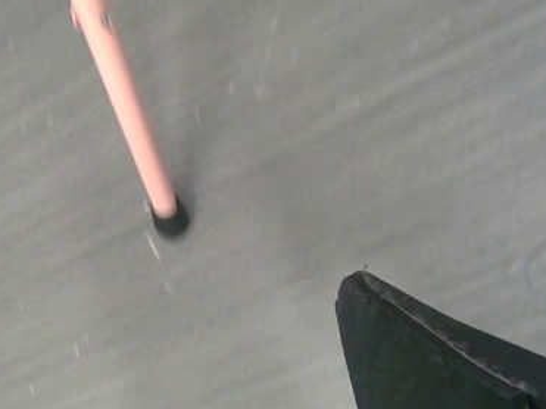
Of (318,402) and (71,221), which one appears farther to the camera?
(71,221)

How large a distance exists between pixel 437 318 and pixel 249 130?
0.260 m

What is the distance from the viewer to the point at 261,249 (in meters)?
0.360

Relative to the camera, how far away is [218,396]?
0.364 m

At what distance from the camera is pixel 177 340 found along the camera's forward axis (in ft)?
1.219

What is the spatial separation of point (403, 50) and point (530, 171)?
0.281 ft

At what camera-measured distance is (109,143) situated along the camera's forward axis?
0.389m

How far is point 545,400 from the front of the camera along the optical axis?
8.0 centimetres

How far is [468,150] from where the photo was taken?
33.5cm

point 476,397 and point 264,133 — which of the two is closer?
point 476,397

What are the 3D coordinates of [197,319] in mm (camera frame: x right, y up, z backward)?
(-44, -67, -369)

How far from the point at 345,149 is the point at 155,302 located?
0.142m

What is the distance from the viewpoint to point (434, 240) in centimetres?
33.7

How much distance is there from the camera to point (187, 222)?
37.0 centimetres

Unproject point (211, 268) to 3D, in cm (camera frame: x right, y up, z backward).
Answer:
(-3.7, -3.7, -36.8)

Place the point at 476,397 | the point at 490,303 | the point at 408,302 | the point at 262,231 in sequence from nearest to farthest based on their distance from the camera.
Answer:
1. the point at 476,397
2. the point at 408,302
3. the point at 490,303
4. the point at 262,231

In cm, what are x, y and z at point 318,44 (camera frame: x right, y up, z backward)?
(2.3, 8.7, -35.7)

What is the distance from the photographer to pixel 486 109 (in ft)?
1.095

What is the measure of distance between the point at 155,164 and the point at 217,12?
11.2 cm

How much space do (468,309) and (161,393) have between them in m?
0.177

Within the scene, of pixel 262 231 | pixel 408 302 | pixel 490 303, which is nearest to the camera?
pixel 408 302

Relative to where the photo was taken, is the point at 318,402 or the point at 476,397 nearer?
the point at 476,397

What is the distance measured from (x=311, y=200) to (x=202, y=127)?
0.254ft
